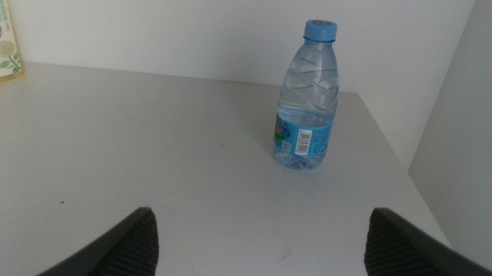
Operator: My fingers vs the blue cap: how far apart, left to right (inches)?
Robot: For the fingers to line up with the blue cap, the hand should shift 2.6 inches to the right.
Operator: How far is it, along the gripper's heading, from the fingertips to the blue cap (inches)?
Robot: Looking down the gripper's axis, the fingertips are behind the blue cap by 10.2 inches.
